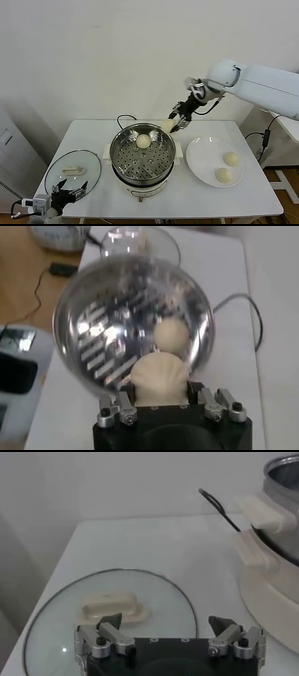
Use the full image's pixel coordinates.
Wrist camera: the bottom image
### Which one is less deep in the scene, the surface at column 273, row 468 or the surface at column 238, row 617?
surface at column 273, row 468

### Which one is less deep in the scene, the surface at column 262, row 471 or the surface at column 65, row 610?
surface at column 65, row 610

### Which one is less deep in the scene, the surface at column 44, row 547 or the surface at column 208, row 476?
surface at column 208, row 476

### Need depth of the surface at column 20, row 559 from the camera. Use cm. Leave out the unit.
74.4

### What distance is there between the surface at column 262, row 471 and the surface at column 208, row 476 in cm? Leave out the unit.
15.0

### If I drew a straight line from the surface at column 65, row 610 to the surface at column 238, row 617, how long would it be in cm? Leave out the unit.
30.9

